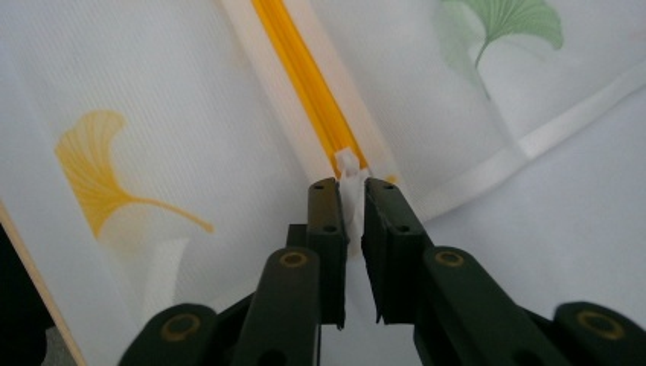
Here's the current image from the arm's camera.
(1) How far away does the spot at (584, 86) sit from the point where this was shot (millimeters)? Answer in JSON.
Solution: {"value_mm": 143}
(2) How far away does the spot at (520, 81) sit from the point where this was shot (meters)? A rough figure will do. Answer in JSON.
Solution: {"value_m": 0.14}
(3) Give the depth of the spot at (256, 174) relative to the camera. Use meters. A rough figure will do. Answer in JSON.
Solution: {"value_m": 0.11}
